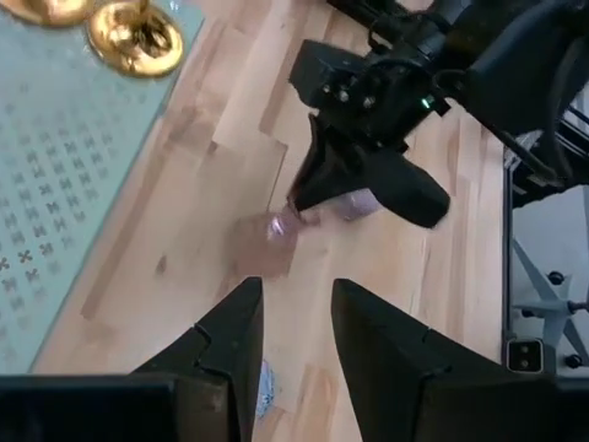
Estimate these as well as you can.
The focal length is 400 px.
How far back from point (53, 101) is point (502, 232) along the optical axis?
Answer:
From the viewpoint, point (502, 232) is farther than point (53, 101) by approximately 389 mm.
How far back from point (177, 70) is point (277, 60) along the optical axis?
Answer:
From the viewpoint, point (277, 60) is farther than point (177, 70) by approximately 238 mm.
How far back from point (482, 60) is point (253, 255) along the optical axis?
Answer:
From the viewpoint, point (253, 255) is farther than point (482, 60) by approximately 194 mm.
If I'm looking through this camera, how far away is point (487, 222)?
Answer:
Along the camera's viewing axis, point (487, 222) is 623 mm out.
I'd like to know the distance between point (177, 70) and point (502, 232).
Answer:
Between point (177, 70) and point (502, 232), the distance is 542 mm.
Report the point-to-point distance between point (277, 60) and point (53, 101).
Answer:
distance from point (277, 60) to point (53, 101) is roughly 349 mm
